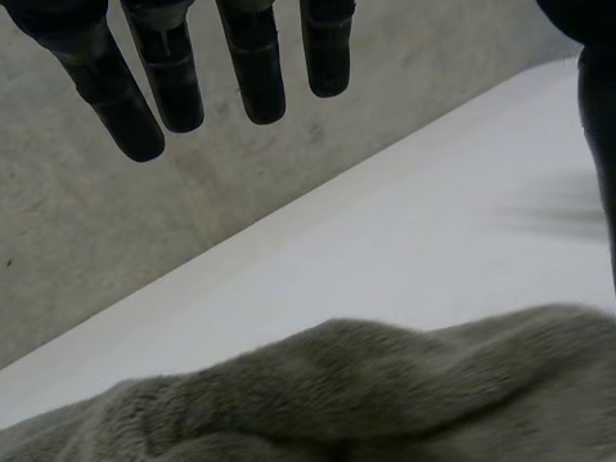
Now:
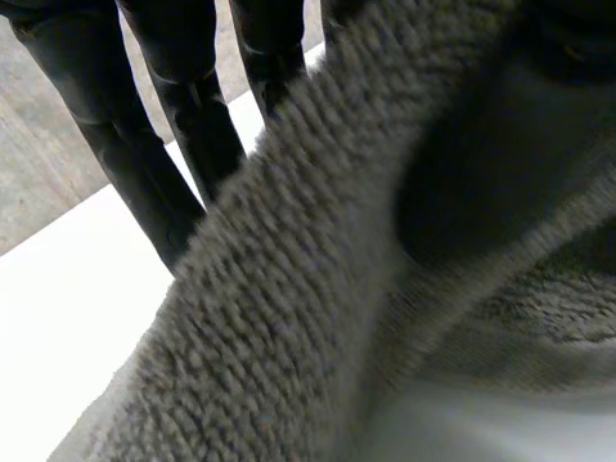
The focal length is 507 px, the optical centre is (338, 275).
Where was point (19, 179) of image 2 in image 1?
[167, 221]
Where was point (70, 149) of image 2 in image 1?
[212, 198]
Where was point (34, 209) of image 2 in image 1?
[174, 248]
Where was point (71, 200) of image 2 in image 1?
[206, 243]
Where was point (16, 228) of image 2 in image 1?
[157, 263]
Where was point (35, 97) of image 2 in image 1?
[192, 150]
